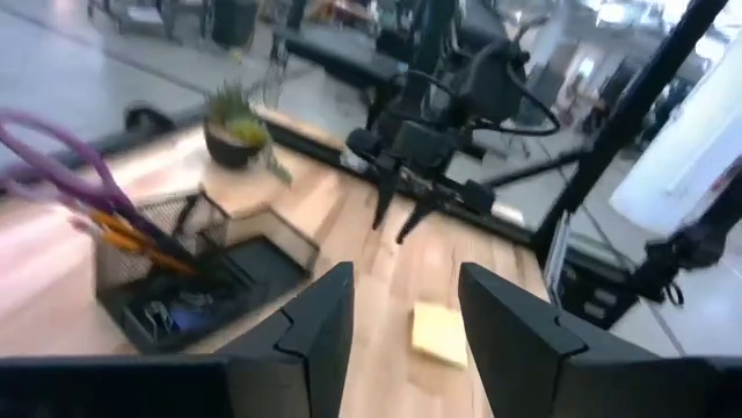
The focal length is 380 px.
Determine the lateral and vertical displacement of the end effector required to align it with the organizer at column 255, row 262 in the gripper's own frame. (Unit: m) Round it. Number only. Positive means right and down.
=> (-0.15, 0.15)
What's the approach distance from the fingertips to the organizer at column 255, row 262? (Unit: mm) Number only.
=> 305
